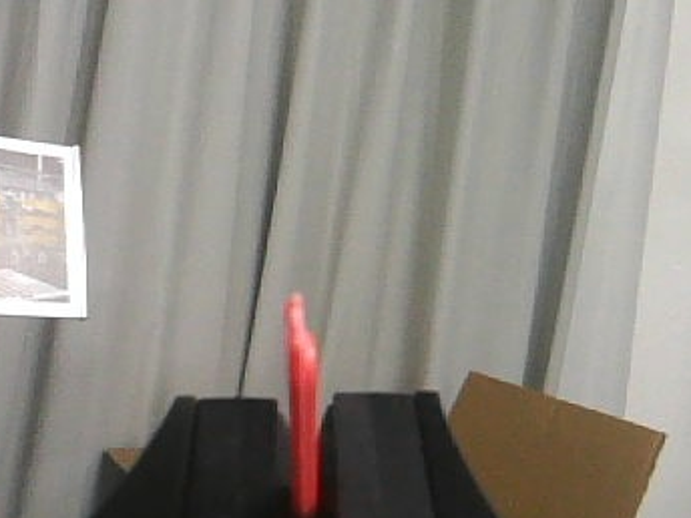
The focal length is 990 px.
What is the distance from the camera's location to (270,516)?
0.086 metres

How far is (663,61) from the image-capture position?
1.858m

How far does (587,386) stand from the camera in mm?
1885

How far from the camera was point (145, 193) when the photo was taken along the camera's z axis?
5.209 ft

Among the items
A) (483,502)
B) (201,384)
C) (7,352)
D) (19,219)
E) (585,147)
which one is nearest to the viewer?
(483,502)

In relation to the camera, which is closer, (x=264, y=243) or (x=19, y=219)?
(x=19, y=219)

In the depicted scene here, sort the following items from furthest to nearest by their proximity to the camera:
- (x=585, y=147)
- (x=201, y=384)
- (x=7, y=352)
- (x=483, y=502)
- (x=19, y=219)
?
(x=585, y=147)
(x=201, y=384)
(x=7, y=352)
(x=19, y=219)
(x=483, y=502)

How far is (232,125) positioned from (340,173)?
0.730ft

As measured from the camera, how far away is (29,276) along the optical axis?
3.298ft

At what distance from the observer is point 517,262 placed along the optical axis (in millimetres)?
1809

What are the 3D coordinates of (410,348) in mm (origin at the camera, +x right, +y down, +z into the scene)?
(118, 162, 1809)

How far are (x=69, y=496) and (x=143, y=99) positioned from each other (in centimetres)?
64.7

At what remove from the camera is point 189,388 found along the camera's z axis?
1.617m

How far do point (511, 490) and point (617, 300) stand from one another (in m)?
0.527

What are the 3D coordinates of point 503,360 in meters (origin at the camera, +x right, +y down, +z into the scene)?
(0.285, 0.183, 1.820)

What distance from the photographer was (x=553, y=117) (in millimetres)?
1801

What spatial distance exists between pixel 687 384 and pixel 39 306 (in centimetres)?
134.7

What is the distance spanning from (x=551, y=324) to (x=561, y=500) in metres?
0.500

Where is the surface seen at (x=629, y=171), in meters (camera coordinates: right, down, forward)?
(0.529, -0.164, 1.865)

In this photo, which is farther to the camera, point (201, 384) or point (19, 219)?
point (201, 384)

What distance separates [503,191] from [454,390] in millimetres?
368

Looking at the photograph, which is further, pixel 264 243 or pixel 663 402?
pixel 663 402

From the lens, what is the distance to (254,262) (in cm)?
170.2
